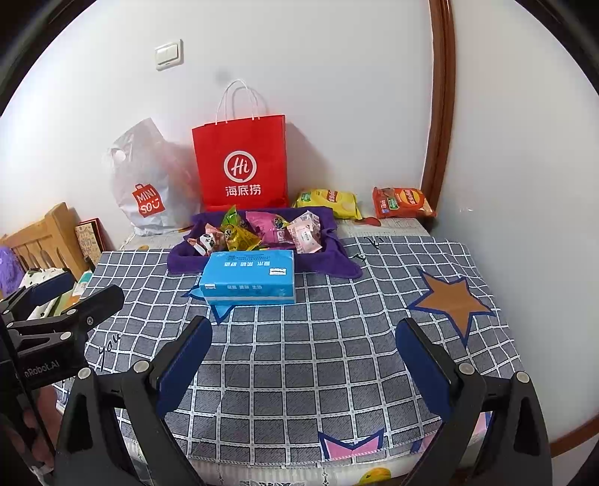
**Question:** How much jaw opening does the tissue box require? Round it. Answer in a sentence.
**Answer:** The tissue box has a width of 10 centimetres.

**Question:** Could you estimate how far the tissue box is from the camera? Round it. Answer in a sentence.
**Answer:** As far as I can tell, the tissue box is 38 centimetres from the camera.

**Question:** In this picture, how far from the camera is the yellow snack packet at (x=344, y=205)? Round it. Answer in a sentence.
**Answer:** The yellow snack packet at (x=344, y=205) is at a depth of 65 centimetres.

